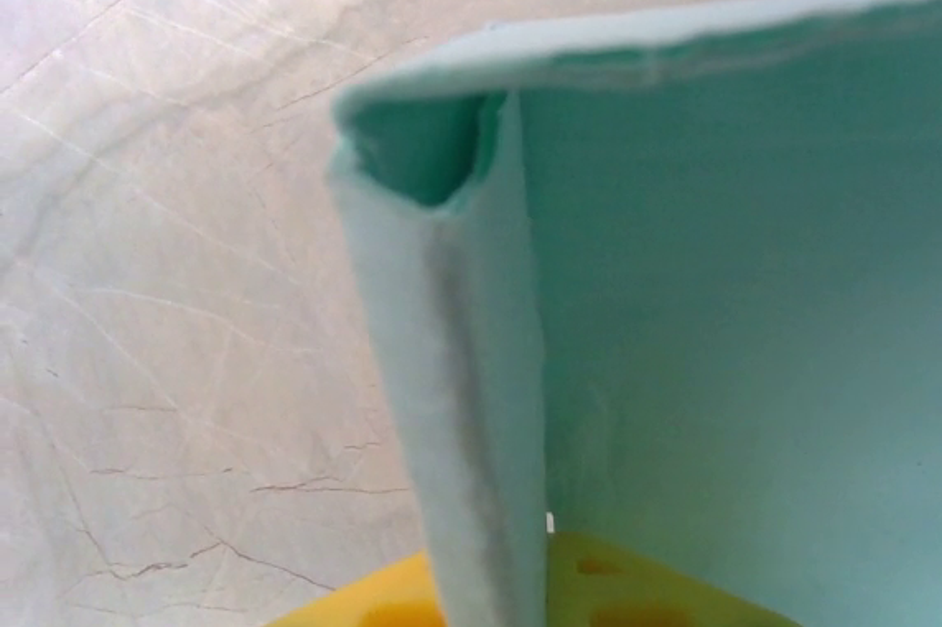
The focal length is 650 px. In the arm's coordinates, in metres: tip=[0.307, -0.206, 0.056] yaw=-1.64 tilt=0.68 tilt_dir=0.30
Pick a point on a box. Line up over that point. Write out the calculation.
Box: pixel (791, 338)
Going straight down, the gripper lands at: (576, 530)
Offset right in the image: about 0.043 m
Offset up in the image: about 0.036 m
Image right, in the arm's axes = (cos(yaw), sin(yaw)) = (cos(-1.64), sin(-1.64)) = (-0.069, -0.998)
Image up, in the arm's axes = (-sin(yaw), cos(yaw)) = (0.998, -0.069)
Move = offset right * image right + offset up * image up = 0.043 * (-0.069, -0.998) + 0.036 * (0.998, -0.069) = (0.033, -0.045) m
New position = tip + move = (0.307, -0.206) + (0.033, -0.045) = (0.340, -0.251) m
Distance to move = sqrt(0.033^2 + (-0.045)^2) = 0.056 m
Lined up already (within 0.02 m)? 0.056 >= 0.02, so no
